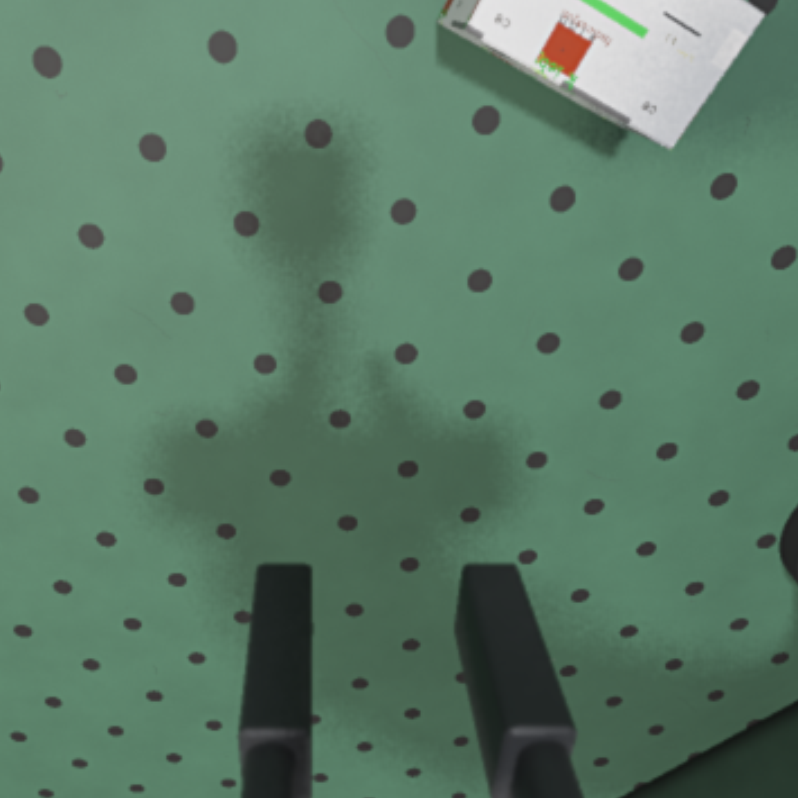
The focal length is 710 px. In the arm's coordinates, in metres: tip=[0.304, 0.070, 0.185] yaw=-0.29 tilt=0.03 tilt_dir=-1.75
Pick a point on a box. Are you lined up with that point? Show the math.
Box: at (596, 10)
Going straight down, the gripper lands at: (341, 218)
Offset right in the image ≈ 0.066 m
Offset up in the image ≈ 0.072 m
Image right, in the arm's axes = (cos(yaw), sin(yaw)) = (cos(-0.29), sin(-0.29)) = (0.958, -0.286)
Image up, in the arm's axes = (-sin(yaw), cos(yaw)) = (0.286, 0.958)
Move = offset right × image right + offset up × image up = 0.066 × (0.958, -0.286) + 0.072 × (0.286, 0.958) = (0.084, 0.050) m
Target = tip + move = (0.304, 0.070) + (0.084, 0.050) = (0.388, 0.120) m
Distance to move = √(0.084² + 0.050²) = 0.098 m
Lined up (within 0.02 m)? 0.098 ≥ 0.02, so no
